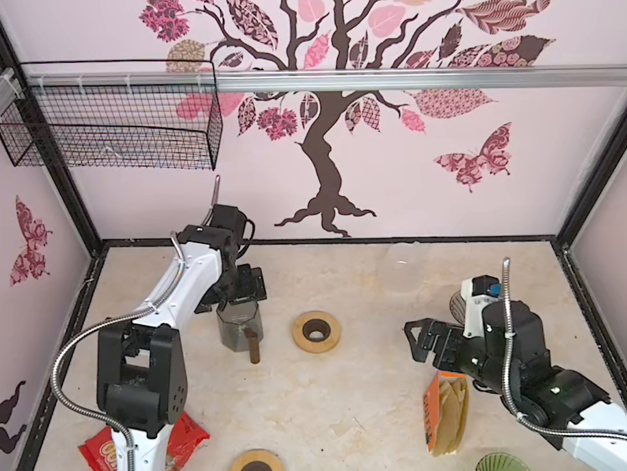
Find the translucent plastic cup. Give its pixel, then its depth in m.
(403, 265), 1.153 m
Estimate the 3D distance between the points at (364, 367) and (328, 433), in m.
0.16
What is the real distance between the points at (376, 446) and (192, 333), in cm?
44.3
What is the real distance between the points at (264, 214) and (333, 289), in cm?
25.8
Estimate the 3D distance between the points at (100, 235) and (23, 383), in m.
0.42
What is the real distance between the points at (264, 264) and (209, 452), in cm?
46.9
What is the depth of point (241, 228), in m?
0.85
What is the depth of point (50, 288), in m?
1.07
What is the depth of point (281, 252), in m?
1.22
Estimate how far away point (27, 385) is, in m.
0.98
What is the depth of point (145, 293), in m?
1.14
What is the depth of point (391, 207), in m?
1.23
